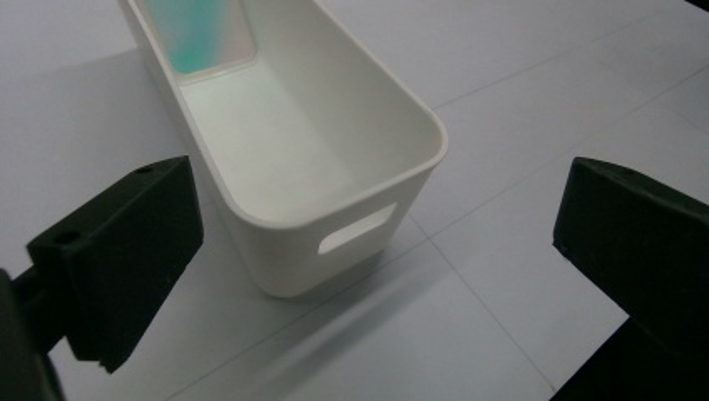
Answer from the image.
camera to the teal card at pixel [198, 34] distance pls
[millimeters] Reply in plain English.

It's 297 mm away.

Is it the spot at pixel [515, 29] or the bin at pixel [333, 167] that's farther from the camera? Reply in plain English.

Looks like the spot at pixel [515, 29].

How far from the camera would you say the spot at pixel [420, 226] is (millimeters)? Reply in plain English.

It's about 242 mm away.

Give me the range from the camera to the spot at pixel [122, 136]. [millimeters] Reply in plain English.

252 mm.

